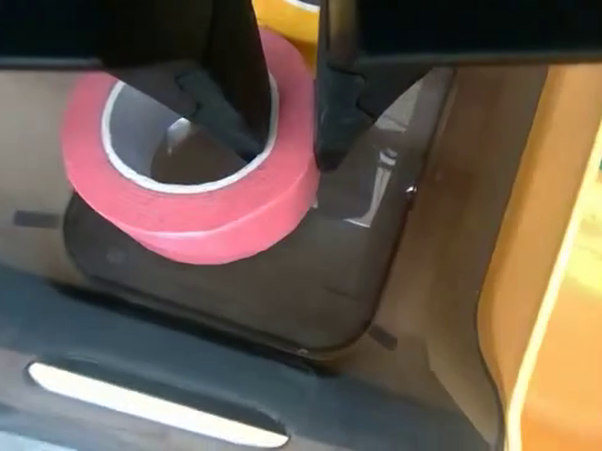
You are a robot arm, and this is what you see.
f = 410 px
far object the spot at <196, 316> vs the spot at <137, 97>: The spot at <196, 316>
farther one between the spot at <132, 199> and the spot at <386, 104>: The spot at <132, 199>
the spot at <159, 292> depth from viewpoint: 14.8 cm
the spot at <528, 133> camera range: 11.9 cm
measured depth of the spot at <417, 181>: 16.1 cm
